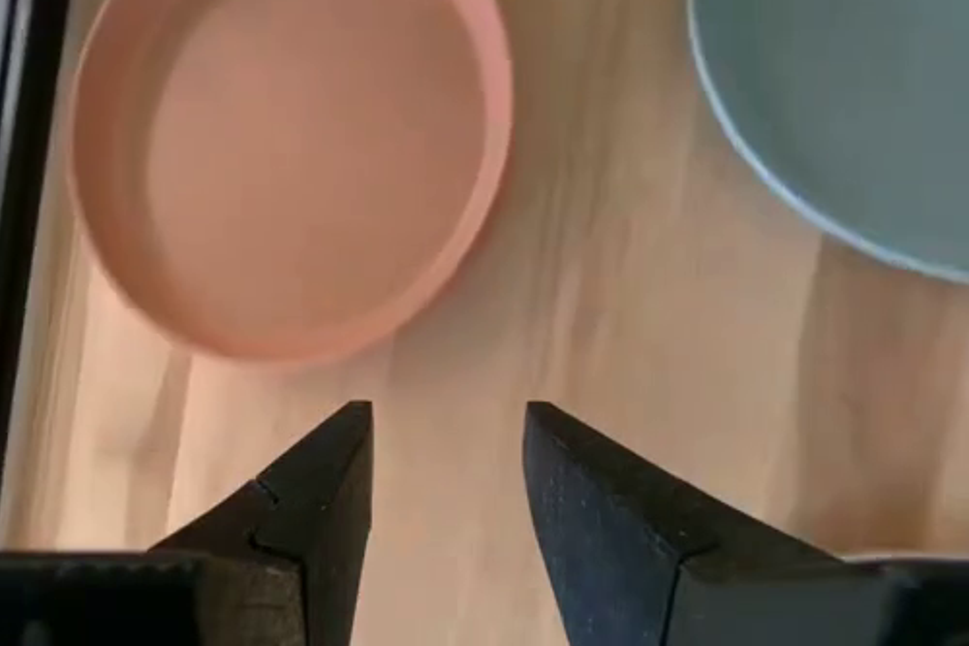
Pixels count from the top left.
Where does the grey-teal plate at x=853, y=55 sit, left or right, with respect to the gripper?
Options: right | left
right
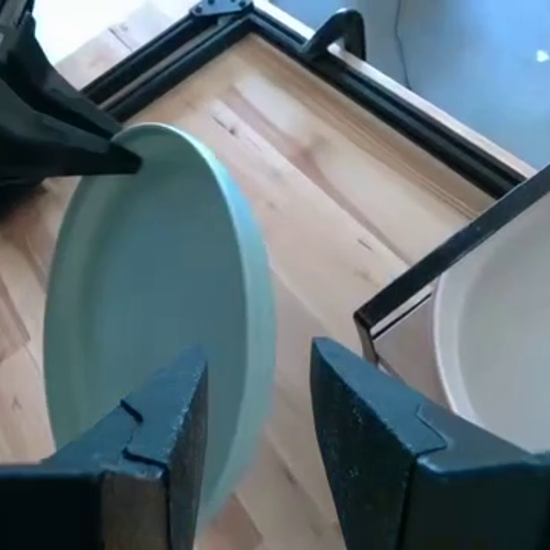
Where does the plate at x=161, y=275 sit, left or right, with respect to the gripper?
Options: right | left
left
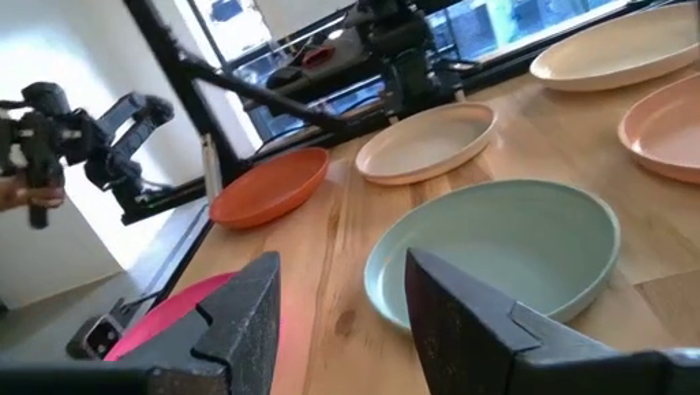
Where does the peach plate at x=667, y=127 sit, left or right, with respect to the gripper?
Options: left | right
right
